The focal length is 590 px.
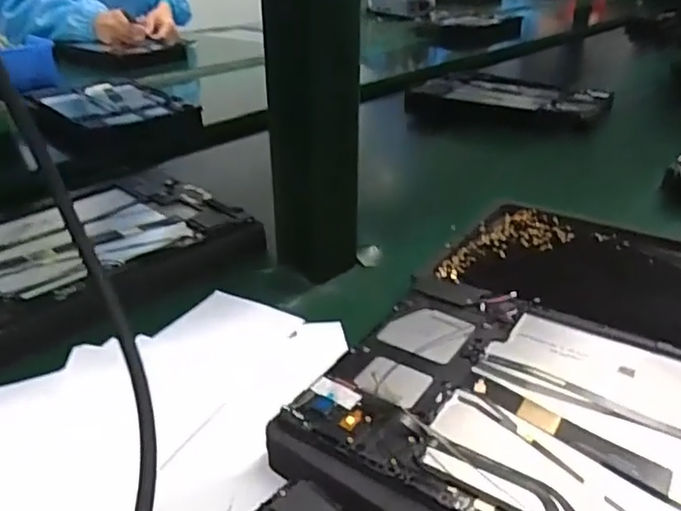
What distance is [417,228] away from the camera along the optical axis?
47.5 cm

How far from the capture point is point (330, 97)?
0.339m

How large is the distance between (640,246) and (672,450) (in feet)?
0.694

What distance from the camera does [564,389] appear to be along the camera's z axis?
27.6 cm

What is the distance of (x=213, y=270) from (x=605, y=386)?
25.6cm

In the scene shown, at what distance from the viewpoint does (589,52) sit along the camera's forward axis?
231.6cm

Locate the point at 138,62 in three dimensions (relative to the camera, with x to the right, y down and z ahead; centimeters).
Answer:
(-36.4, -34.8, 106.9)

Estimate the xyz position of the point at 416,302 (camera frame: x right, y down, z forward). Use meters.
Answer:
(0.044, 0.027, 0.344)

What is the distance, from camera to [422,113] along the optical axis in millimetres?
803

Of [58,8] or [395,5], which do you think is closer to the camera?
[58,8]

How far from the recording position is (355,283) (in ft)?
1.316

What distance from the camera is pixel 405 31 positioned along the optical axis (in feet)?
4.919

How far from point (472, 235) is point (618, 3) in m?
2.342

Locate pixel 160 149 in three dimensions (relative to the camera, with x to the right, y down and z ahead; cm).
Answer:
(-21.9, -12.9, 72.3)

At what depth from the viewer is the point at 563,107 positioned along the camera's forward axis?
0.720m

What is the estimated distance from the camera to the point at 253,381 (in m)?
0.318

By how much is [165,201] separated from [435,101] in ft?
1.413

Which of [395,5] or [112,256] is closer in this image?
[112,256]

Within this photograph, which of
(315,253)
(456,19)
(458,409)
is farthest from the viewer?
(456,19)

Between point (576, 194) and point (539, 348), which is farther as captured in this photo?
point (576, 194)

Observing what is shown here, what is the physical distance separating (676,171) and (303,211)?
1.168 feet

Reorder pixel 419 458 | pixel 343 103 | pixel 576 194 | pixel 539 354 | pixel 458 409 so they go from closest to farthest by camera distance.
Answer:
pixel 419 458, pixel 458 409, pixel 539 354, pixel 343 103, pixel 576 194

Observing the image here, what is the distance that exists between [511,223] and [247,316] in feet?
0.706
